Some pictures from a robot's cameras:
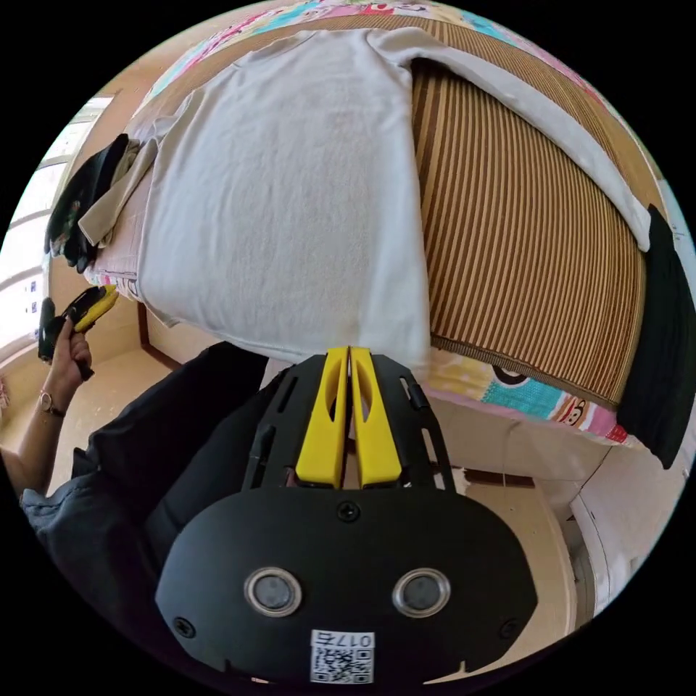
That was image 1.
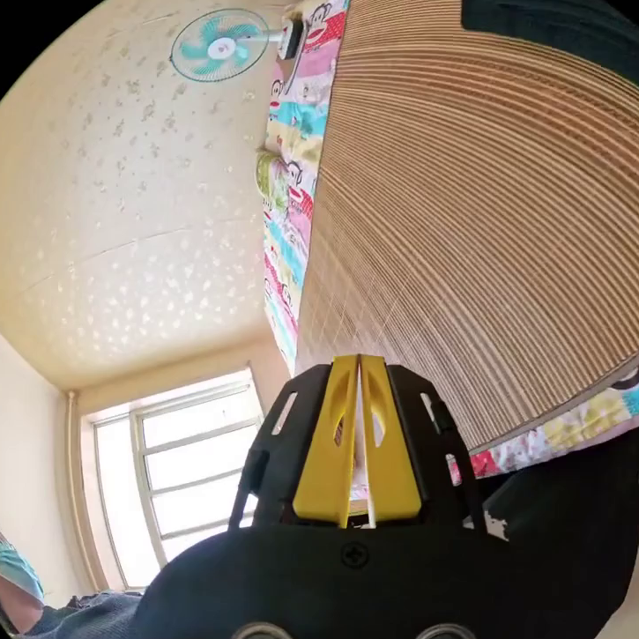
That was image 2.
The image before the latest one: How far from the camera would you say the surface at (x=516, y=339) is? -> About 17.4 cm.
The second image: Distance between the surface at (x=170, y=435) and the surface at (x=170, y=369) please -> Roughly 63.3 cm in a straight line.
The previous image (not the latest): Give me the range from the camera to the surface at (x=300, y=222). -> The surface at (x=300, y=222) sits about 17.9 cm away.
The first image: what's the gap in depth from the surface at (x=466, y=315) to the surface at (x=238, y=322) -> Estimated 4.3 cm.
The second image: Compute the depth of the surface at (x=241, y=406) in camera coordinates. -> 224.5 cm or so.
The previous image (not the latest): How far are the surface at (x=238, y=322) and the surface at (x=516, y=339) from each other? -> ~31.7 cm
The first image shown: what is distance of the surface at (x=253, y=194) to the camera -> About 17.5 cm from the camera.
